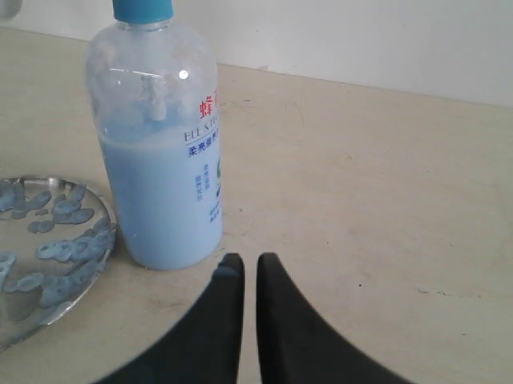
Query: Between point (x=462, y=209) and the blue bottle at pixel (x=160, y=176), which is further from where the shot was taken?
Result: Point (x=462, y=209) lies farther out.
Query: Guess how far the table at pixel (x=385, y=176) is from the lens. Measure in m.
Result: The table at pixel (x=385, y=176) sits about 0.420 m away.
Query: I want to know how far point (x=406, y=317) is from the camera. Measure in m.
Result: Approximately 0.284 m.
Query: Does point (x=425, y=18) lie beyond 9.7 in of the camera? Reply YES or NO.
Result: YES.
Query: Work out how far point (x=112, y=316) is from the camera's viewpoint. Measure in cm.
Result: It's roughly 28.6 cm from the lens.
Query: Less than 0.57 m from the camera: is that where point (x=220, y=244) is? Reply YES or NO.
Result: YES.
